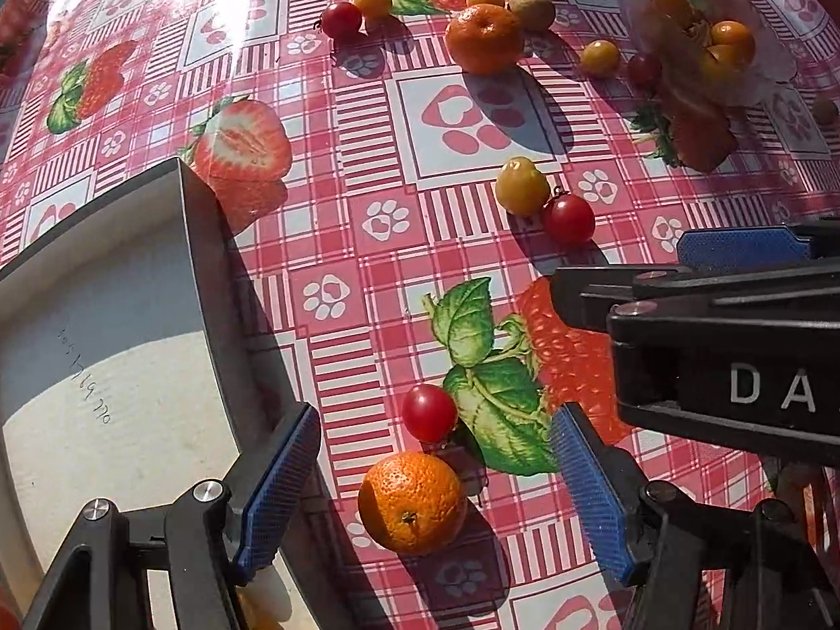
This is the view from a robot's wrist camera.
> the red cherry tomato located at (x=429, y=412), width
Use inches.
0.8
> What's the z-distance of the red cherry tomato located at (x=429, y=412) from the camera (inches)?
5.4
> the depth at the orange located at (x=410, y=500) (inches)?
4.6
